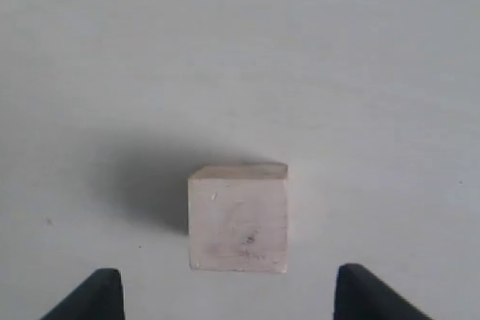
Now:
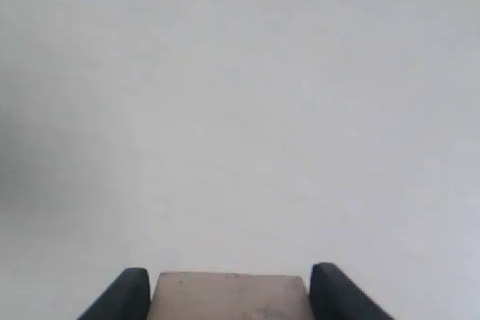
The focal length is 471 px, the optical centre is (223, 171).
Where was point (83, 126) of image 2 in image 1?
[161, 64]
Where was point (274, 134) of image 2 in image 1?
[318, 38]
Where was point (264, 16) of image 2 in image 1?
out of view
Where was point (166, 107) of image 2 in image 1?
[222, 34]
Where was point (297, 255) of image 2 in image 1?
[358, 144]
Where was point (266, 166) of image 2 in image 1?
[316, 68]
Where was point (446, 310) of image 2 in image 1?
out of view
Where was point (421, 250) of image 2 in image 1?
[478, 120]
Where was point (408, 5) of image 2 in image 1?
out of view
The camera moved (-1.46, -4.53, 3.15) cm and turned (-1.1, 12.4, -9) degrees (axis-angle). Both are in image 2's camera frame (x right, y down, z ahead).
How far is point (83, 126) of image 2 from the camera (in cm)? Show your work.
In image 1: (161, 64)
Lens distortion: small
Corrected for the turn = (161, 64) rotated by (1.1, -12.4, 9) degrees = (72, 32)
Shift in y = 32 − 126 = -94 px
Pixels from centre = 32 − 171 = -139 px
Depth = (focal length × move down − pixels from centre × move ahead) / shift = (471 × (-4.53) − (-139) × 3.15) / (-94) = (-2133.63 − (-437.85)) / (-94) = -1695.78 / (-94) = 18.0 cm
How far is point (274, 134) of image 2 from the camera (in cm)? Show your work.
In image 1: (318, 38)
Lens distortion: small
Corrected for the turn = (318, 38) rotated by (1.1, -12.4, 9) degrees = (235, 40)
Shift in y = 40 − 134 = -94 px
Pixels from centre = 40 − 171 = -131 px
Depth = (focal length × move down − pixels from centre × move ahead) / shift = (471 × (-4.53) − (-131) × 3.15) / (-94) = (-2133.63 − (-412.65)) / (-94) = -1720.98 / (-94) = 18.3 cm
